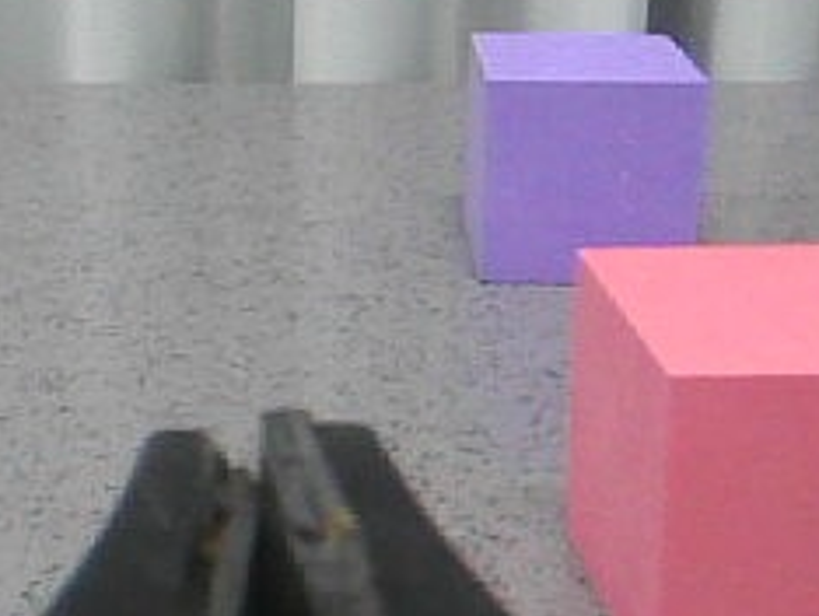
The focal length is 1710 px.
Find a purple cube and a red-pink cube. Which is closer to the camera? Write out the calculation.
Purple cube: at (586, 124), depth: about 47.5 cm
Red-pink cube: at (796, 428), depth: about 28.4 cm
Depths: 28.4 < 47.5
Answer: red-pink cube
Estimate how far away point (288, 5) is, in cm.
74.9
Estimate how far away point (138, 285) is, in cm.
49.1
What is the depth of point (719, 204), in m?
0.560
